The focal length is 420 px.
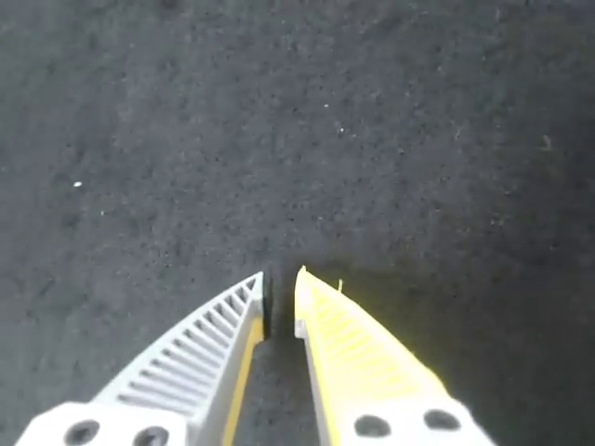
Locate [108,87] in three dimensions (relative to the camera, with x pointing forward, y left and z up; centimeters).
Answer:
(14.6, 6.1, 4.4)

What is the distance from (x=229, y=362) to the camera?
0.092m

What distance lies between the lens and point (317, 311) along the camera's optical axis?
108 mm

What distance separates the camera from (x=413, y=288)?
0.428 feet

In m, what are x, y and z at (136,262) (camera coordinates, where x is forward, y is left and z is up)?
(0.140, 0.050, -0.015)

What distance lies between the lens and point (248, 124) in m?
0.139

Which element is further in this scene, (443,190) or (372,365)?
(443,190)

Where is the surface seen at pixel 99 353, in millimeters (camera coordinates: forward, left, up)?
(139, 61, -45)

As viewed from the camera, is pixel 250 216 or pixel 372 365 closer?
pixel 372 365

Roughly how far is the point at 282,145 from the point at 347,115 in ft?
0.075

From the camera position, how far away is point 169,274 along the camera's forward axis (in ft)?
0.455

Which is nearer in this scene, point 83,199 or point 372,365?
point 372,365

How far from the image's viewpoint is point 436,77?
13.4 cm

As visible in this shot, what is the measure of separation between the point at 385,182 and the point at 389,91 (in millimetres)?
29

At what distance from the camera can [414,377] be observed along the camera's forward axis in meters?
0.085

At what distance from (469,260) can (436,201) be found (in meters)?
0.020

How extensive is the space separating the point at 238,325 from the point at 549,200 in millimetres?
100

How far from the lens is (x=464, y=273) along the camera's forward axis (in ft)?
0.423

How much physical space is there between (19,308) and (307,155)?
0.110 m

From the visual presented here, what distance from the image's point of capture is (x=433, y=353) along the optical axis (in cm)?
12.8

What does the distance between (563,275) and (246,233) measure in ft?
0.317
